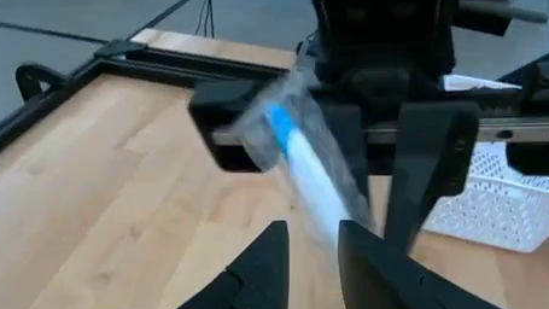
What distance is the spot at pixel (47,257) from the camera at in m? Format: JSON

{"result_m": 0.332}

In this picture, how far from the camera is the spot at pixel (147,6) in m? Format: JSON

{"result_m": 3.219}

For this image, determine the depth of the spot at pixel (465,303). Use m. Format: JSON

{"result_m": 0.061}

